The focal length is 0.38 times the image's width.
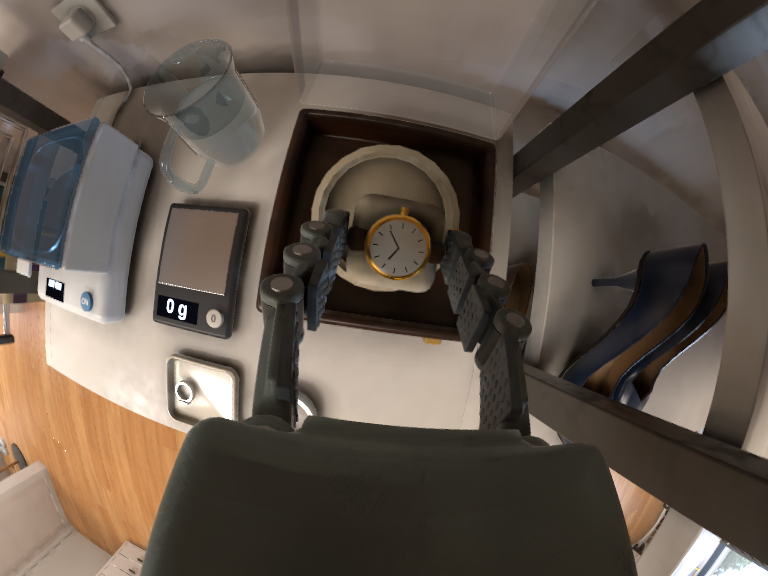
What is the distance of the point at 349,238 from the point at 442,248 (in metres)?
0.05

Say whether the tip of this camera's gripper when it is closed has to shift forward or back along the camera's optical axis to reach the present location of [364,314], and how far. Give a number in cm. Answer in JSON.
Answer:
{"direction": "forward", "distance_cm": 9.0}

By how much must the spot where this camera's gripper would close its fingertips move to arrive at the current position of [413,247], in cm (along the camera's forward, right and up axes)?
(-0.7, 0.8, 0.2)

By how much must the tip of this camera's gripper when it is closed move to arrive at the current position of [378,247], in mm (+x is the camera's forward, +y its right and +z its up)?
(-8, -9, 2)

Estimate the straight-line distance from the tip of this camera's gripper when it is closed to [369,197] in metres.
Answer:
0.03

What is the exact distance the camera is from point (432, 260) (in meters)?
0.15

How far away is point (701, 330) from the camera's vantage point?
0.616 feet

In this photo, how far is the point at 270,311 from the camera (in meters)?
0.09

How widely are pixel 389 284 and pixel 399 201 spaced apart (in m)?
0.04

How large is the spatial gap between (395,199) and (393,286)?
1.82 inches

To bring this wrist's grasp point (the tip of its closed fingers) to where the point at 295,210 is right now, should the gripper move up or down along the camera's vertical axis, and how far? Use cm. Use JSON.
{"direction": "up", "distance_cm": 4.7}

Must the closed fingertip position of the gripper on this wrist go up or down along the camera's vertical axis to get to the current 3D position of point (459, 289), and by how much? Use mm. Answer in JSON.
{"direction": "down", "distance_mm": 19}

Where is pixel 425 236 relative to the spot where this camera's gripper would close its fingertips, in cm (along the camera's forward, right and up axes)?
(-0.8, 1.4, 0.7)

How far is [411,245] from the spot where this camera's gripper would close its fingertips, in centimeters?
1.1

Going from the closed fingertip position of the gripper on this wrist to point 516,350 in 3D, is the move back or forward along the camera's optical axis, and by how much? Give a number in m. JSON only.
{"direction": "back", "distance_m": 0.062}

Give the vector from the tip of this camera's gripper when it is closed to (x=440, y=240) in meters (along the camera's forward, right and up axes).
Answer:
(0.005, 0.024, 0.007)

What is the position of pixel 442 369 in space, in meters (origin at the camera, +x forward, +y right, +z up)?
(0.288, 0.060, -0.083)

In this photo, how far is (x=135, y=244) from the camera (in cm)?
25.9

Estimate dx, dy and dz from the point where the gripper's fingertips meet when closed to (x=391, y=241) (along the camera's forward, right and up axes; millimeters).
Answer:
(-8, -3, 4)

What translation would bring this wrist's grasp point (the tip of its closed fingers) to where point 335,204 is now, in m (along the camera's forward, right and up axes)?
(0.062, -0.042, 0.044)
